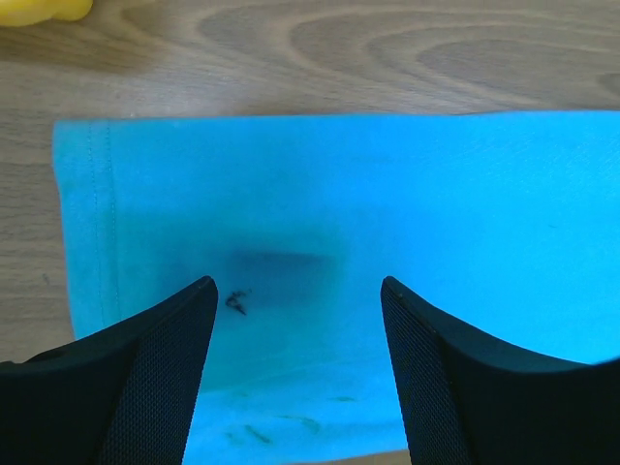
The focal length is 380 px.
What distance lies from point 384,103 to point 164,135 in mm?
95

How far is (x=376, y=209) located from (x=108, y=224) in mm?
116

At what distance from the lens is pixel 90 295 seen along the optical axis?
0.538 ft

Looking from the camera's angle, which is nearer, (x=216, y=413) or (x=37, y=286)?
(x=37, y=286)

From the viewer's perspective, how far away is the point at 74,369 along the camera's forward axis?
6.3cm

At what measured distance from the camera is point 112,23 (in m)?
0.142

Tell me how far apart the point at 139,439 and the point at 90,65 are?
134mm

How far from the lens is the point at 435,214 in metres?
0.179

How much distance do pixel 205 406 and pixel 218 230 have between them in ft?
0.288

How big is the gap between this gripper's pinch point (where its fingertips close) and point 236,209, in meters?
0.044

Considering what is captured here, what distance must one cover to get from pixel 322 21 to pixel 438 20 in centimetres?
5.2

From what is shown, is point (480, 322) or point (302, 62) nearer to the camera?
point (302, 62)

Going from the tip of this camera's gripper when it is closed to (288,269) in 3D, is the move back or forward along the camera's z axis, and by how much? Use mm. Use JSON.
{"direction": "forward", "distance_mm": 26}

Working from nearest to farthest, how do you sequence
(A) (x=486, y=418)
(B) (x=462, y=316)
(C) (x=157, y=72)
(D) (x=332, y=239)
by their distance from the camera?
(A) (x=486, y=418), (C) (x=157, y=72), (D) (x=332, y=239), (B) (x=462, y=316)

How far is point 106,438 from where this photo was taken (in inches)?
2.83

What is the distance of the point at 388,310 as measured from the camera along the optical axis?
136 mm

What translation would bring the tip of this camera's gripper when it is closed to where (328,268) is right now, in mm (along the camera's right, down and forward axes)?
(14, -4, 29)

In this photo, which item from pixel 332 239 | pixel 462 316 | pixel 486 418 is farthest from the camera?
pixel 462 316

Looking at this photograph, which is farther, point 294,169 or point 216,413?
point 216,413

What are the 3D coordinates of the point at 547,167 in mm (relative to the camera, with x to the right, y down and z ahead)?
(115, -34, 183)

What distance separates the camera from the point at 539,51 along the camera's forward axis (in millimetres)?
174

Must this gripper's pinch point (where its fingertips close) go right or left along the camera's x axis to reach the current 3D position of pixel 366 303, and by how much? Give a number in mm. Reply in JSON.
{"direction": "right", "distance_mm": 33}

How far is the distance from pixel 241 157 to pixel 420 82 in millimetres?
86

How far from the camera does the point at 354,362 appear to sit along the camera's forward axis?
0.192 meters

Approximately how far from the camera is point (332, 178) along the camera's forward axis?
0.169 metres

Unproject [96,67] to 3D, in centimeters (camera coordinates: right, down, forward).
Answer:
(-8.3, -6.5, 14.5)

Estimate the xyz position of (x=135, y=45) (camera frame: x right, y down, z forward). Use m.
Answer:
(-0.069, -0.074, 0.145)
